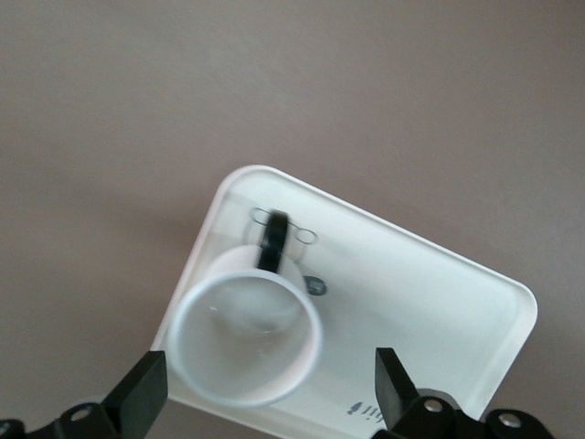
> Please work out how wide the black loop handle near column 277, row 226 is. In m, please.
I'd say 0.017 metres.
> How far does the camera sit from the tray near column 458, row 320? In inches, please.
The camera is 12.9 inches from the tray near column 458, row 320.
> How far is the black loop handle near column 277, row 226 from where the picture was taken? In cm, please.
Roughly 28.5 centimetres from the viewpoint.
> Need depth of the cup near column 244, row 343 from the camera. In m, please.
About 0.303 metres.
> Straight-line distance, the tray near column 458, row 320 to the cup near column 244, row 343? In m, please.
roughly 0.198 metres
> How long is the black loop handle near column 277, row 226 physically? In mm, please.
49 millimetres.
